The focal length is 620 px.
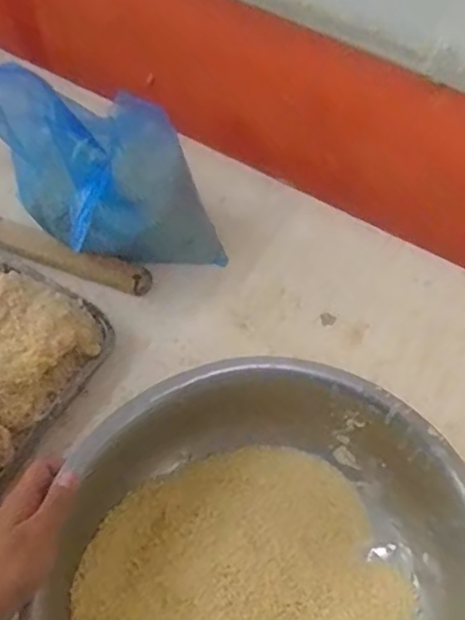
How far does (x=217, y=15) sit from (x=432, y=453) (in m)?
0.974

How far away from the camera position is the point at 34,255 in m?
0.799

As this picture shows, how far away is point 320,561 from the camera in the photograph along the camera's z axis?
0.589 meters

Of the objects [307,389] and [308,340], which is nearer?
[307,389]

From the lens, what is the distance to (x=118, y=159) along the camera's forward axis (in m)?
0.670

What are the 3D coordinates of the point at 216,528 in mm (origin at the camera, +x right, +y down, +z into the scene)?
(-15, 216, 596)

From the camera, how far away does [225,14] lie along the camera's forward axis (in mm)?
1210

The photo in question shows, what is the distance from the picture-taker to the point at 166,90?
1242 mm

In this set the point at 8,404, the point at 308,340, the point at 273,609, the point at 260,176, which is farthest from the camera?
the point at 260,176

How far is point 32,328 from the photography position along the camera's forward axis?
66.2 centimetres

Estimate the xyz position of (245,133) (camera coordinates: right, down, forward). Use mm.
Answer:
(28, -338, 1269)

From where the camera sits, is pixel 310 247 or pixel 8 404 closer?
pixel 8 404

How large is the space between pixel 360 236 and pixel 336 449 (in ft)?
0.999

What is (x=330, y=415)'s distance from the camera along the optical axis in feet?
2.021

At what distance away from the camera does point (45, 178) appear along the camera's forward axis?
715mm

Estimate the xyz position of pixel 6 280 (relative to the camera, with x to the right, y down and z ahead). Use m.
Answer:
(-0.243, -0.029, 0.687)

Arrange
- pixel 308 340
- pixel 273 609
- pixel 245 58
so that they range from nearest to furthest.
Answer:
pixel 273 609 < pixel 308 340 < pixel 245 58

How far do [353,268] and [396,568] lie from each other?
36.7cm

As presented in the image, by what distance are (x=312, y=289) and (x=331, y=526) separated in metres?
0.294

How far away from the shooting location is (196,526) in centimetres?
59.9

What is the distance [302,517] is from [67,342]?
12.06 inches

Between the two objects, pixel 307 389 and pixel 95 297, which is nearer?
pixel 307 389

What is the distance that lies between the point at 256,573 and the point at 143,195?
1.362 ft
